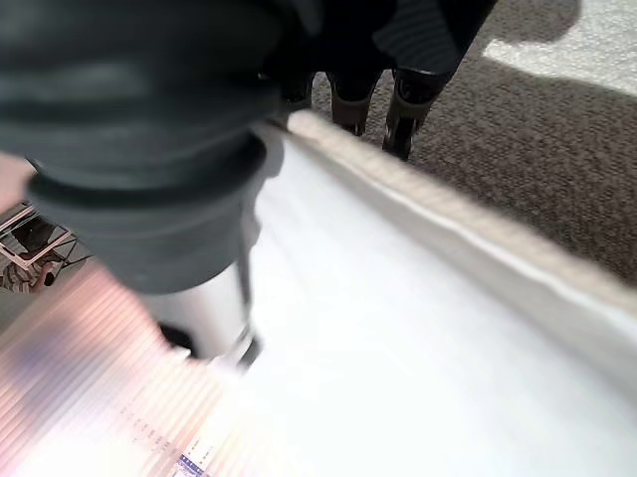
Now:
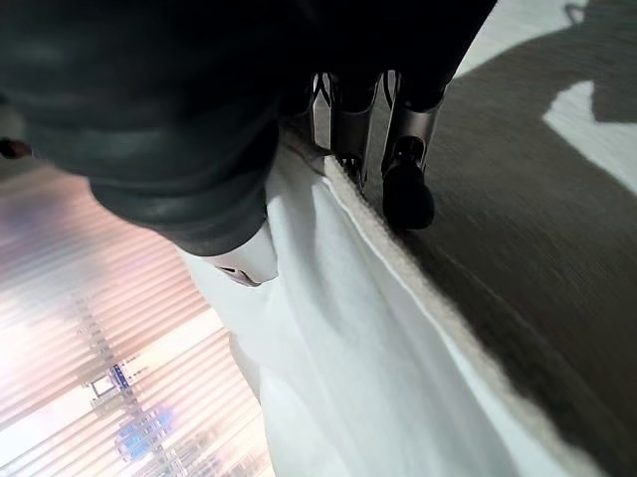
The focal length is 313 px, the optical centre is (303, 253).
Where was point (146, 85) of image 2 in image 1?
on the gripper
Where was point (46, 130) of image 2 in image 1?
on the gripper
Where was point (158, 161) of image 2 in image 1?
on the gripper
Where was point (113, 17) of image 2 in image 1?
on the gripper
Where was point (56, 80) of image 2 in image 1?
on the gripper
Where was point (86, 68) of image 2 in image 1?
on the gripper
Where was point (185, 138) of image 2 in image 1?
on the gripper
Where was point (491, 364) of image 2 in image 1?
moved
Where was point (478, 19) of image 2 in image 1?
on the gripper
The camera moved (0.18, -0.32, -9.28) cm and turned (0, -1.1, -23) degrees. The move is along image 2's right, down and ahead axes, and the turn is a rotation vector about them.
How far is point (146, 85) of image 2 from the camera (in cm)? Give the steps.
Match in image 1: it moves with the camera, so can't triangulate
Depth by eye ≈ 5.6 cm
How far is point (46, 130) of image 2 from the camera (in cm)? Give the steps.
Match in image 1: it moves with the camera, so can't triangulate
Depth by eye ≈ 6.3 cm
